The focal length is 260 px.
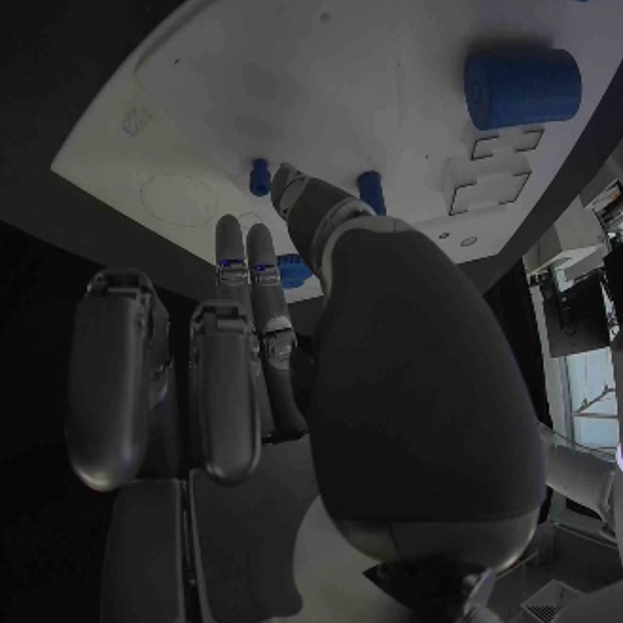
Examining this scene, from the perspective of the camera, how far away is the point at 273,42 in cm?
7.8

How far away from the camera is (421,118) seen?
129 millimetres

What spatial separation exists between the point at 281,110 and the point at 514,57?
12.0cm

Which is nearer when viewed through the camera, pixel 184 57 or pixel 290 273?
pixel 184 57

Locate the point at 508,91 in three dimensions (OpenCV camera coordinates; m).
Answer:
(0.090, -0.079, 0.077)

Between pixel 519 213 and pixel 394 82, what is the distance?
24.8 cm

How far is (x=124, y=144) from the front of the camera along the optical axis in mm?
119

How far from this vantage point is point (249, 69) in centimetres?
8.7

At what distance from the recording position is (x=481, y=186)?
0.160 m

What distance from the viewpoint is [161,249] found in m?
0.242

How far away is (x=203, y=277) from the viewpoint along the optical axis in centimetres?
32.4

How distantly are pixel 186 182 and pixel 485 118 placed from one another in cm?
18.7

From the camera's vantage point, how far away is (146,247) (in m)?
0.233

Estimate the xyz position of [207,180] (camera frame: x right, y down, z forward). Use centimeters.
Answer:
(-7.5, -7.3, 16.3)

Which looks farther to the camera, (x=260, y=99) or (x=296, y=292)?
(x=296, y=292)

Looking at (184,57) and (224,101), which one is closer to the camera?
(184,57)

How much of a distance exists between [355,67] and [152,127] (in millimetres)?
114

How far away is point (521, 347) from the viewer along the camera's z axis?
3.993 ft

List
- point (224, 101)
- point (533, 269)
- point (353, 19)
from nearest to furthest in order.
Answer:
point (353, 19), point (224, 101), point (533, 269)

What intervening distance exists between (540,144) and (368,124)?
15.5 centimetres

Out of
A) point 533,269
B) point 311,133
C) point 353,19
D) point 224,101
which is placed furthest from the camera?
point 533,269

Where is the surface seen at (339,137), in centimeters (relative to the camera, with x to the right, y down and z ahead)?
(1.5, -7.7, 12.7)

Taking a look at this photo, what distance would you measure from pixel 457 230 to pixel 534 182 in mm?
95
